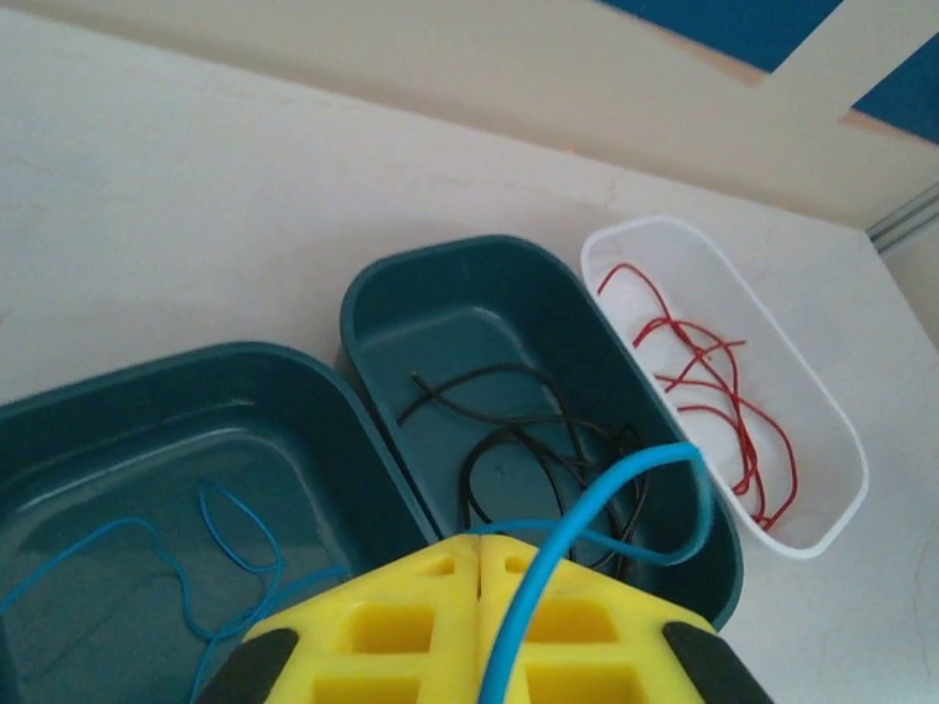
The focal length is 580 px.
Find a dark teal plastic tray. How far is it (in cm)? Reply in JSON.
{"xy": [256, 418], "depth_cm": 28.2}
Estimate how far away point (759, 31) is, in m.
0.483
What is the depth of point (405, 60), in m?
0.447
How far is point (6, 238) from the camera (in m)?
0.287
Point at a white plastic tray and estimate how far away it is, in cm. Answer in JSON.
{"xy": [706, 292], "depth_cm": 47.0}
